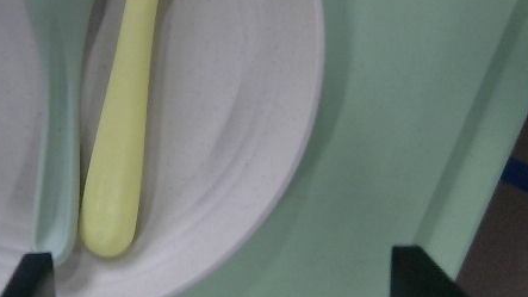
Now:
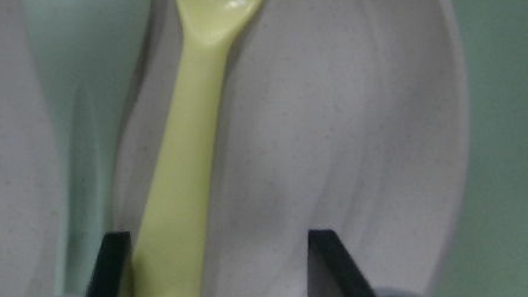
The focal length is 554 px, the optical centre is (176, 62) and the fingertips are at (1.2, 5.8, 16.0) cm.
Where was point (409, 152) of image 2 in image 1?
[295, 64]
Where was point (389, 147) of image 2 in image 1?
[282, 62]
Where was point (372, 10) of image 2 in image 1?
out of view
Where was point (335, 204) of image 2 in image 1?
[245, 108]
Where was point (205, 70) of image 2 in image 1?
[143, 4]
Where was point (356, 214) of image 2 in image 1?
[260, 113]
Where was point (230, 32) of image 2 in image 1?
out of view
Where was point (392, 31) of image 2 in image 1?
out of view
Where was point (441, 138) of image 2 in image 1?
[312, 50]
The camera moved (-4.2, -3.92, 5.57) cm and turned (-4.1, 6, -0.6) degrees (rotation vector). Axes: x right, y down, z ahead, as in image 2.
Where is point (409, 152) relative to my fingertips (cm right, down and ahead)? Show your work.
In image 1: (295, 64)
Lens distortion: small
Corrected for the turn = (295, 64) rotated by (4.1, -6, 0.6) degrees = (236, 25)
Disparity in x = 236 - 409 = -173 px
Pixels from centre = 236 - 176 = 60 px
Depth = (focal length * move right - pixels from centre * move ahead) / disparity = (554 * (-4.2) - 60 * 5.57) / (-173) = (-2326.8 - 334.2) / (-173) = -2661 / (-173) = 15.4 cm
Right of the camera = (x - centre x) * depth / focal length = (409 - 176) * 15.4 / 554 = 6.5 cm
Down from the camera = (y - centre y) * depth / focal length = (152 - 62) * 15.4 / 554 = 2.5 cm
From the fingertips = (right, down, depth) - fingertips = (6.5, 2.5, 15.4) - (1.2, 5.8, 16.0) = (5.3, -3.3, -0.6) cm
Would the fingertips close on that exact spot? no
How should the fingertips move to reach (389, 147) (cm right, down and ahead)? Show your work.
In image 1: (282, 62)
Lens distortion: small
Corrected for the turn = (282, 62) rotated by (4.1, -6, 0.6) degrees = (223, 23)
Disparity in x = 223 - 389 = -166 px
Pixels from centre = 223 - 176 = 47 px
Depth = (focal length * move right - pixels from centre * move ahead) / disparity = (554 * (-4.2) - 47 * 5.57) / (-166) = (-2326.8 - 261.79) / (-166) = -2588.59 / (-166) = 15.6 cm
Right of the camera = (x - centre x) * depth / focal length = (389 - 176) * 15.6 / 554 = 6.0 cm
Down from the camera = (y - centre y) * depth / focal length = (147 - 62) * 15.6 / 554 = 2.4 cm
From the fingertips = (right, down, depth) - fingertips = (6.0, 2.4, 15.6) - (1.2, 5.8, 16.0) = (4.8, -3.4, -0.4) cm
Would the fingertips close on that exact spot? no
